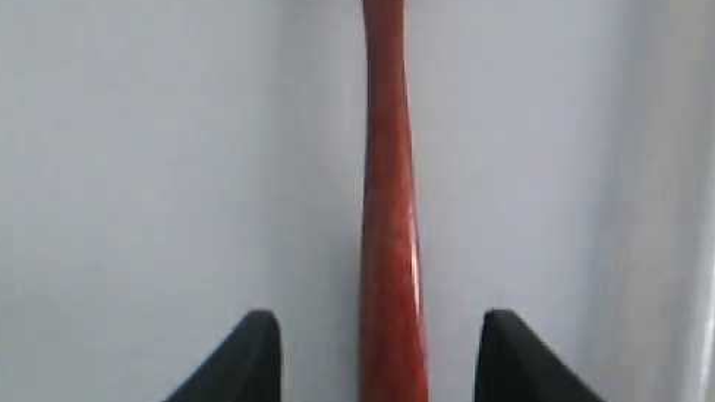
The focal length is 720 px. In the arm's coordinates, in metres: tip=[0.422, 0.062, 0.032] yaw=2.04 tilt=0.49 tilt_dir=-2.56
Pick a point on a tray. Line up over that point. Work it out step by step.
Tray: pixel (142, 57)
Going straight down, the gripper lands at: (389, 335)
Gap right in the image ≈ -0.062 m
Gap up in the image ≈ 0.065 m
Image right, in the arm's axes = (cos(yaw), sin(yaw)) = (cos(2.04), sin(2.04)) = (-0.452, 0.892)
Image up, in the arm's axes = (-sin(yaw), cos(yaw)) = (-0.892, -0.452)
Move = gap right * image right + gap up * image up = -0.062 * (-0.452, 0.892) + 0.065 * (-0.892, -0.452) = (-0.030, -0.085) m
Goal = tip + move = (0.422, 0.062) + (-0.030, -0.085) = (0.392, -0.023) m
Length of the move = sqrt((-0.030)^2 + (-0.085)^2) = 0.090 m
Already lined up (within 0.02 m)? 0.090 >= 0.02, so no
